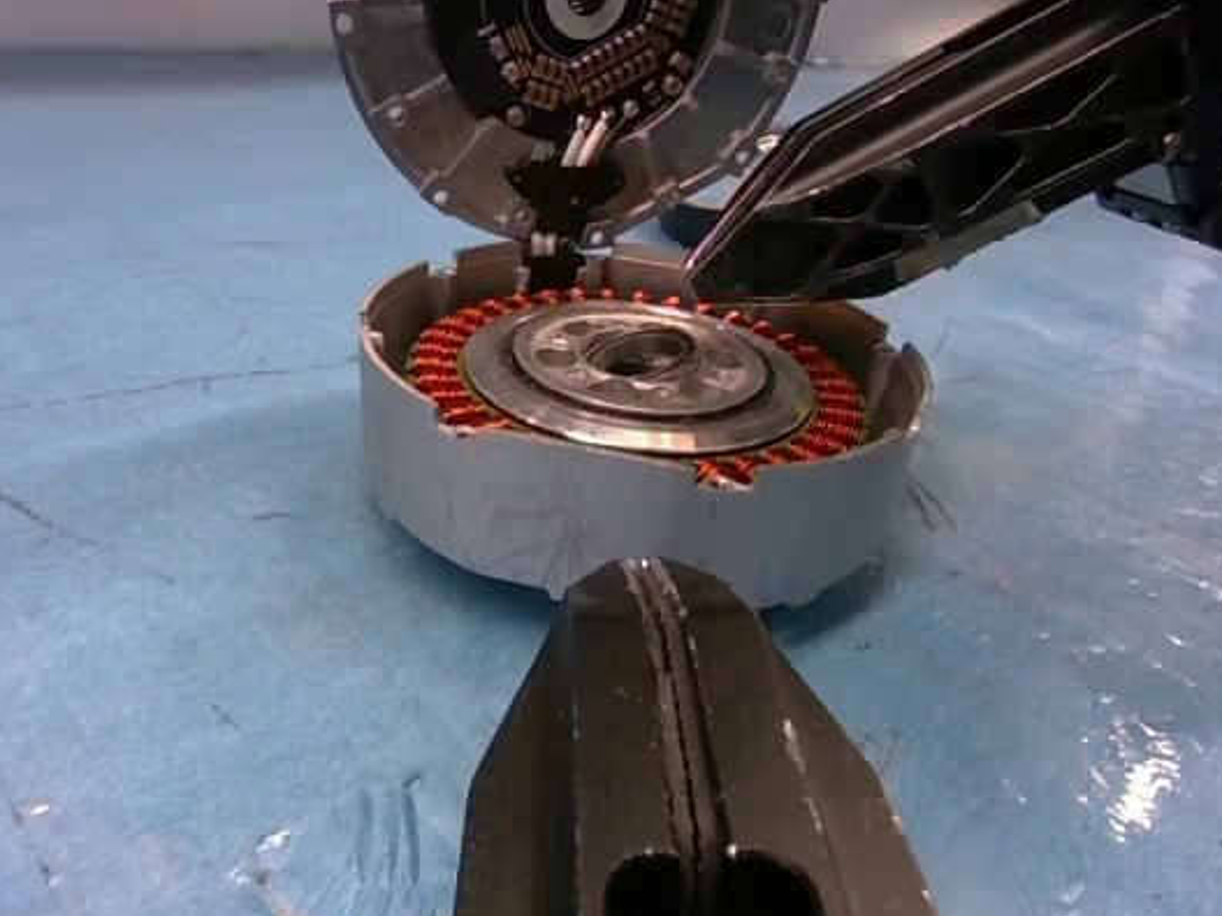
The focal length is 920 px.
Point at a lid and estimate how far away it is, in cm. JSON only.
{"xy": [508, 66], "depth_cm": 16.9}
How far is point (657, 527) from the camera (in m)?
0.124
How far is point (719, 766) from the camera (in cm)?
6.6
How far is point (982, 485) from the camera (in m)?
0.189
